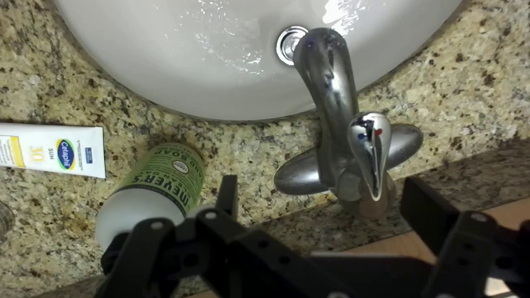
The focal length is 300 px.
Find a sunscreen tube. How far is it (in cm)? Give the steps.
Position in the image: (52, 148)
Edges: (51, 171), (53, 125)
Apparent span = sqrt((53 - 51)**2 + (171 - 125)**2) = 46 px
Real span ~ 4.9 cm
Depth = focal length * real span / apparent span = 300 * 4.9 / 46 = 32.0 cm
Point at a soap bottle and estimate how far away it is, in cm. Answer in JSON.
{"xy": [157, 193], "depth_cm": 22.2}
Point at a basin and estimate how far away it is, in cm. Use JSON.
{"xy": [188, 50], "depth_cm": 29.0}
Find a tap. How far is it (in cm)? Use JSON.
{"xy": [356, 178], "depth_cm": 24.5}
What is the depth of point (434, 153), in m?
0.313
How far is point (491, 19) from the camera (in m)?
0.265
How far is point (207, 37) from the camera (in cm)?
28.6
